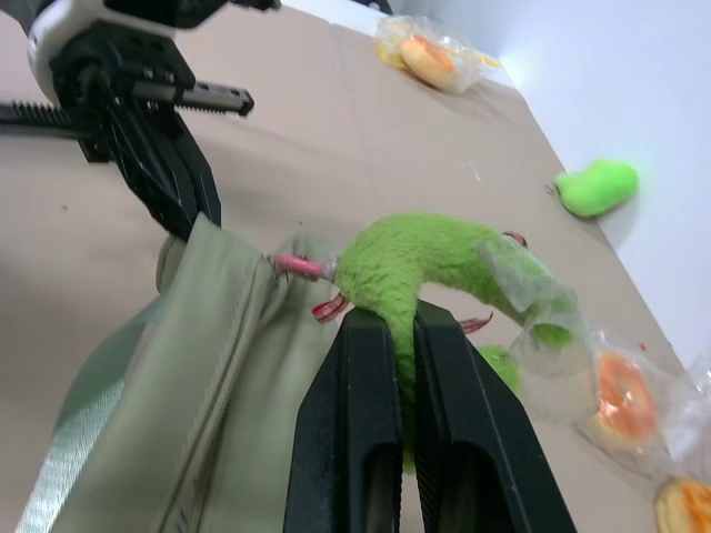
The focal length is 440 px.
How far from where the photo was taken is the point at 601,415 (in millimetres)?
386

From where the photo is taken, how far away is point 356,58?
642 millimetres

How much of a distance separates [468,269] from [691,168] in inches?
24.43

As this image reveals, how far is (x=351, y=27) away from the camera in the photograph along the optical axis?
69.2 centimetres

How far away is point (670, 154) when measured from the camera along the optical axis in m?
0.58

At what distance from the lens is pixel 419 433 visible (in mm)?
72

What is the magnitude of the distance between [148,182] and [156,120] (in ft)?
0.10

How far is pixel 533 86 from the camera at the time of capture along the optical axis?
2.670 ft

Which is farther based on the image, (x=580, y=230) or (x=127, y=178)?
(x=580, y=230)

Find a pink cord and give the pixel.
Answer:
(300, 267)

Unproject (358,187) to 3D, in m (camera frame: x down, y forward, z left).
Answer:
(-0.082, 0.468, -0.010)

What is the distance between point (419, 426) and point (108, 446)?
8.8cm

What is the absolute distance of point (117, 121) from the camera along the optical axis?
178 millimetres

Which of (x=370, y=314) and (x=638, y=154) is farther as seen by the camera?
(x=638, y=154)

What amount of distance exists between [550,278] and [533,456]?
4.8 centimetres

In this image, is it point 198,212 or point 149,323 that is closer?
point 149,323

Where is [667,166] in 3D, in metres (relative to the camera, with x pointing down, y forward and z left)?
(-0.132, 0.581, -0.425)

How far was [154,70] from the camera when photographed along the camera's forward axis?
0.586ft
